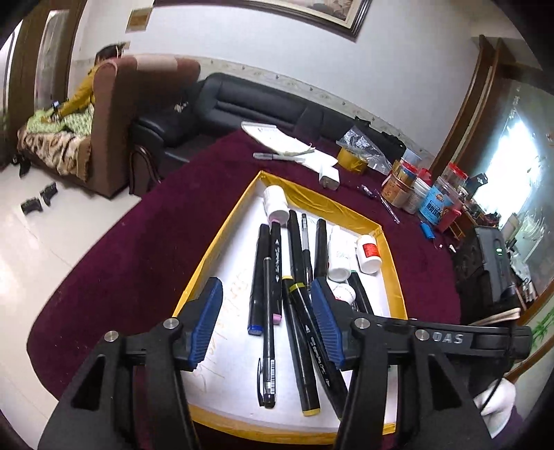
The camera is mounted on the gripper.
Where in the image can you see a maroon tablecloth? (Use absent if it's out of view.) (139,249)
